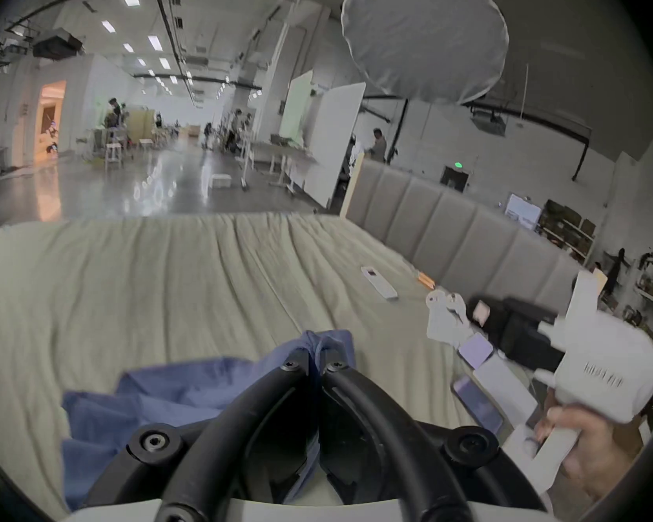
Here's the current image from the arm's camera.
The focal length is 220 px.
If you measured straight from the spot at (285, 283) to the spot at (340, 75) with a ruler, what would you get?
761.5 centimetres
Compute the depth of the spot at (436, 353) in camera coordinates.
47.5 centimetres
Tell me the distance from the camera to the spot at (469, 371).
44.1 centimetres
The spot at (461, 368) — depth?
44.7 centimetres
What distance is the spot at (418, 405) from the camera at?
34.1 centimetres
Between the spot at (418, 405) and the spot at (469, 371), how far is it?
20.8 centimetres
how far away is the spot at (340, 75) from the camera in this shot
539.3 centimetres
